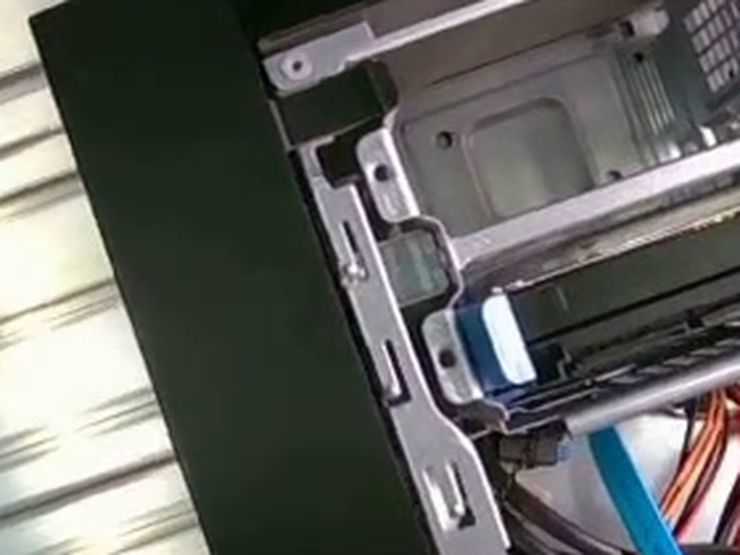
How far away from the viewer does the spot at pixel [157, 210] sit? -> 18 cm
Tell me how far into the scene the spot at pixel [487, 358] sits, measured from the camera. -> 19 cm
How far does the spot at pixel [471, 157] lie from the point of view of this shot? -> 35 cm
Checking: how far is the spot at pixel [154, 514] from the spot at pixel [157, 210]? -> 19 cm
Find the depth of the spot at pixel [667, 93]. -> 35 cm
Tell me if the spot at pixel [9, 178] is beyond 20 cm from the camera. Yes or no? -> yes
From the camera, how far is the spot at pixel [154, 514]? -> 34 cm
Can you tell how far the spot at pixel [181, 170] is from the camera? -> 18 cm
